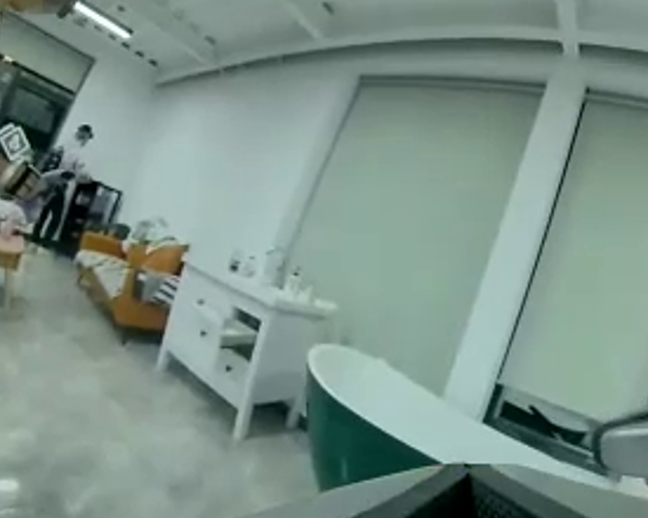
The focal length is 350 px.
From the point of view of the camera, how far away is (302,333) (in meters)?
2.065

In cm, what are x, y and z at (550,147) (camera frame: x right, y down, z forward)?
(115.3, -64.1, 160.5)

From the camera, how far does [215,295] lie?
2.188 meters

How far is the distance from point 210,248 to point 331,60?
1875 mm

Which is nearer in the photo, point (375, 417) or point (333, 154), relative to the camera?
point (375, 417)

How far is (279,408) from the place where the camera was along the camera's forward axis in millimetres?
2400

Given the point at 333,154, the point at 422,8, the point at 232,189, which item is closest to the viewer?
the point at 422,8

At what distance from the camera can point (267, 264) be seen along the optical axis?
248.9 centimetres

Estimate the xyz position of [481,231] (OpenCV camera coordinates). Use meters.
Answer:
(0.882, -0.170, 1.897)

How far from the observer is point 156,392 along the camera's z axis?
2113 millimetres

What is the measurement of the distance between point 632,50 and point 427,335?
208.9 cm

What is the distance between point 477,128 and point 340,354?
64.23 inches

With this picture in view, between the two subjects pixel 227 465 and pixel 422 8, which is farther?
pixel 422 8

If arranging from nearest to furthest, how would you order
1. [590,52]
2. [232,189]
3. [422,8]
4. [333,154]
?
1. [590,52]
2. [422,8]
3. [333,154]
4. [232,189]

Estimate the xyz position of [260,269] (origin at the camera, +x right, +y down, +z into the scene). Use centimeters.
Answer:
(-43.6, 7.0, 256.4)

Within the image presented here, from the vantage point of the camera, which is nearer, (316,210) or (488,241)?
(488,241)

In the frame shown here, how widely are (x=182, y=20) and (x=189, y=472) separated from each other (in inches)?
164.44

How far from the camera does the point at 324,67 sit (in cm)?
297.6

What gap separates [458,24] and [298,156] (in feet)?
4.824

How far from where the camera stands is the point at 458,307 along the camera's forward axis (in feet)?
6.161

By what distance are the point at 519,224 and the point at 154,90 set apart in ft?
19.150

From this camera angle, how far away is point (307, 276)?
2.640m

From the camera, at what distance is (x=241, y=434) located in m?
1.872
